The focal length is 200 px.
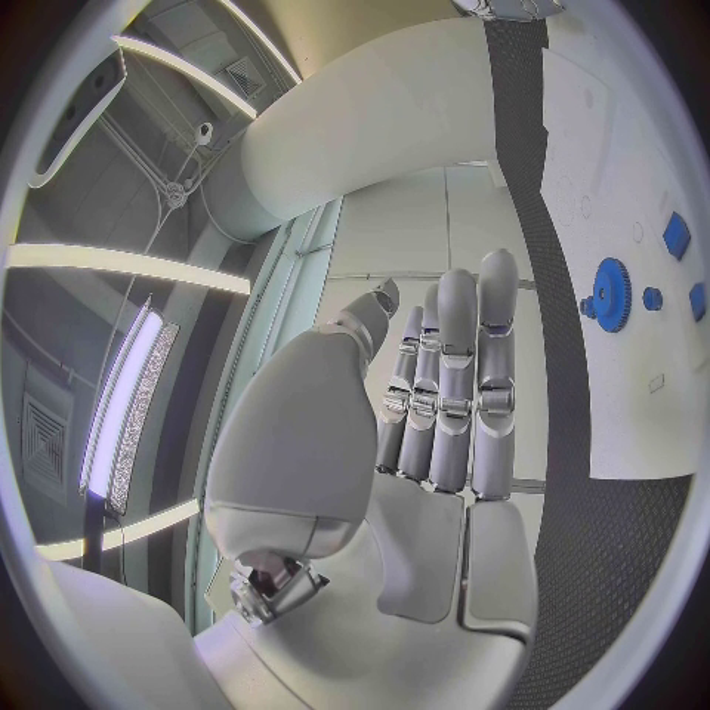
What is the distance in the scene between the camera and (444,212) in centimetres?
126.8

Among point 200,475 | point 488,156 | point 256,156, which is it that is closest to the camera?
point 488,156

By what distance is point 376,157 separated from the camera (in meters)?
0.96

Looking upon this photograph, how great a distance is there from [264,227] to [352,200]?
2.748 feet

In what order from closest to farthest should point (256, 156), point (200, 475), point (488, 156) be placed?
point (488, 156)
point (256, 156)
point (200, 475)

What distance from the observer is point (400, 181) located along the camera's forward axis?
4.936 ft

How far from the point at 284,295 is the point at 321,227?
735 mm

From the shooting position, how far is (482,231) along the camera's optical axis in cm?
112.0

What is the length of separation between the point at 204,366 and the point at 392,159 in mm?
2029

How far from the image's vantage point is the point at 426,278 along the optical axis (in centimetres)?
119.5

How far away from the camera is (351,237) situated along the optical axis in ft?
5.14

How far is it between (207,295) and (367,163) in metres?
1.61

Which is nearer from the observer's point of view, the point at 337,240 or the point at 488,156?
the point at 488,156

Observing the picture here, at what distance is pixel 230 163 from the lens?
1176 mm

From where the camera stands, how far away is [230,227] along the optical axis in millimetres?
1488

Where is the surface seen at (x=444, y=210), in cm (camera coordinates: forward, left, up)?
(127.1, -64.3, 87.4)

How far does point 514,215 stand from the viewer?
3.416 ft

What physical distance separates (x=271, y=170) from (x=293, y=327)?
42.71 inches

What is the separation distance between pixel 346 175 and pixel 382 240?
1.564ft

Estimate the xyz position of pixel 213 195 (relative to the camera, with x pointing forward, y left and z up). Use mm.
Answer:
(1303, 1278, 1148)

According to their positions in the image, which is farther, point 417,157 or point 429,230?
point 429,230

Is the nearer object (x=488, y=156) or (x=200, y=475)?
(x=488, y=156)

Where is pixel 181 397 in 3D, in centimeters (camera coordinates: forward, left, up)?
(144.6, 165.1, -29.7)
